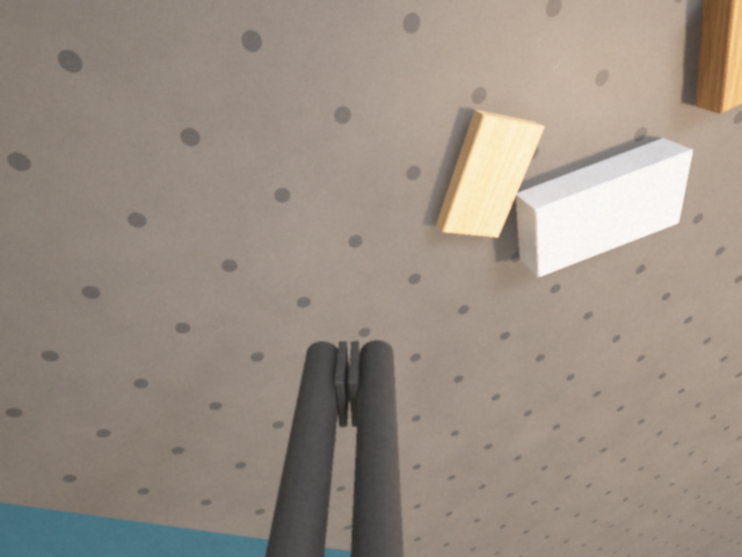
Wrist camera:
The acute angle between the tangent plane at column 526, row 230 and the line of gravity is 0 degrees.
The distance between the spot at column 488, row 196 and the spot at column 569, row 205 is 4.5 cm.
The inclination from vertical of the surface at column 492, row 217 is 90 degrees.
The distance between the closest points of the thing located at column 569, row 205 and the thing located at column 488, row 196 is 0.6 cm.
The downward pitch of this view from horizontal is 52 degrees.
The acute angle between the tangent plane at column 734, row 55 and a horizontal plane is 2 degrees.
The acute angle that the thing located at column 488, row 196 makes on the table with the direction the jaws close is 74 degrees.
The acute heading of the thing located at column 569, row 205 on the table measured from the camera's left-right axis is 15 degrees.
